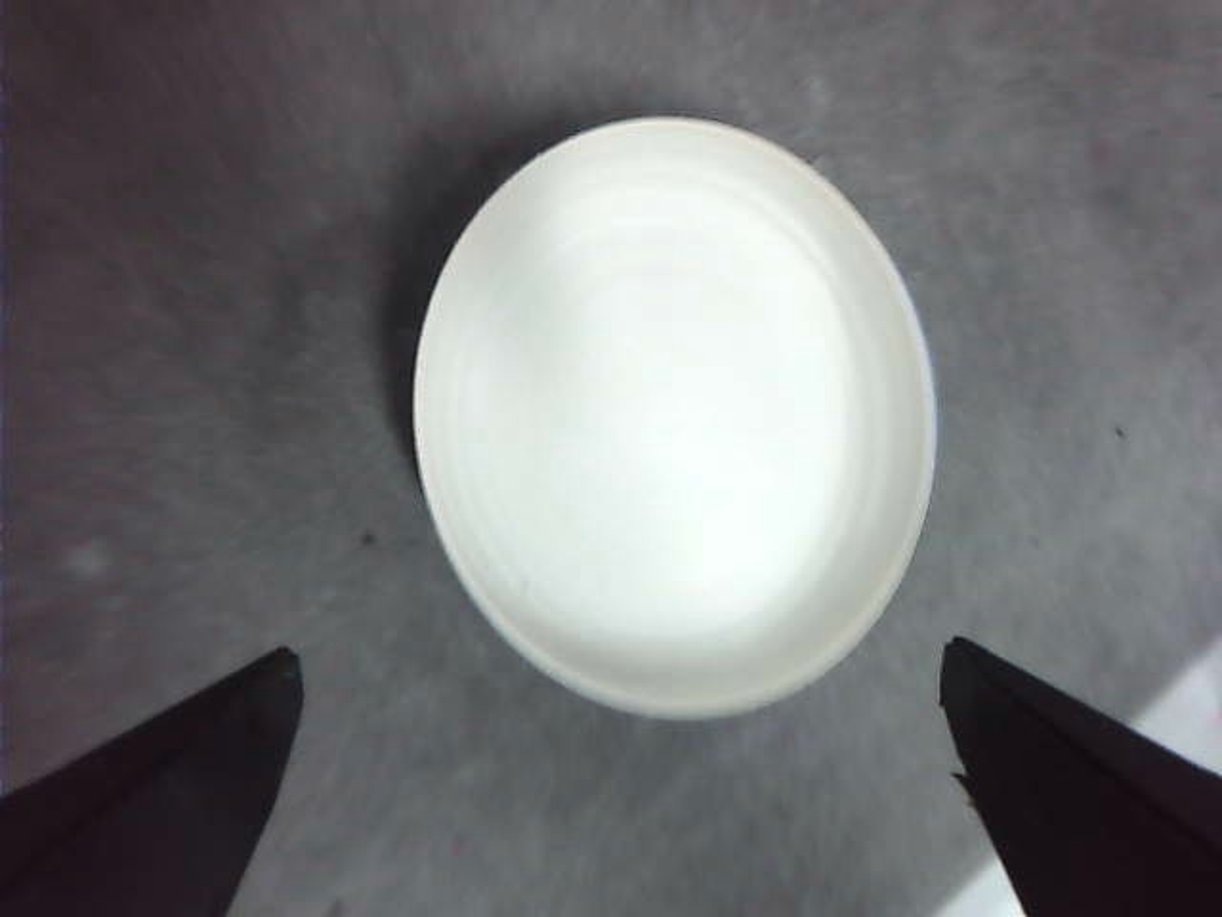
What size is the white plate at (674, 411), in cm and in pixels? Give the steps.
Real size: about 20.7 cm
Edge pixels: (657, 120), (692, 716)
Size in the image = sqrt((692 - 657)^2 + (716 - 120)^2) = 597 px
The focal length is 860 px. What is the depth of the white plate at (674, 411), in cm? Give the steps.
Distance from the camera = focal length * real size / size in the image = 860 * 20.7 / 597 = 29.8 cm
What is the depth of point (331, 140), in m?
0.286
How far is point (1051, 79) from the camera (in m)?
0.402
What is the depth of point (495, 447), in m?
0.293
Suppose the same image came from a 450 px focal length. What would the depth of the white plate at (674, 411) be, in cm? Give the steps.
Distance from the camera = focal length * real size / size in the image = 450 * 20.7 / 597 = 15.6 cm
